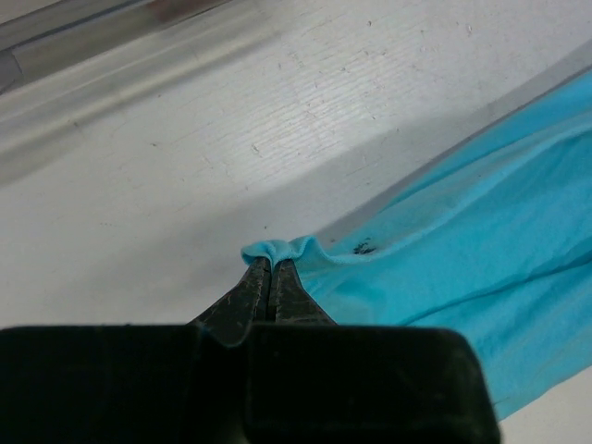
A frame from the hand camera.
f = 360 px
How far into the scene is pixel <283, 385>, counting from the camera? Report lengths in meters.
Roughly 0.031 m
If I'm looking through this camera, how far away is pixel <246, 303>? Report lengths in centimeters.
Roughly 9.4 cm
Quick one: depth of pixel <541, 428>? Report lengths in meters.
Roughly 0.284 m
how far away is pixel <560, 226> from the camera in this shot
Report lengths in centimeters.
Roughly 25.3 cm
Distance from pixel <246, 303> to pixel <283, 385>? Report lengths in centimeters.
Roughly 6.4 cm
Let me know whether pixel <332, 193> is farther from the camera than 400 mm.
No
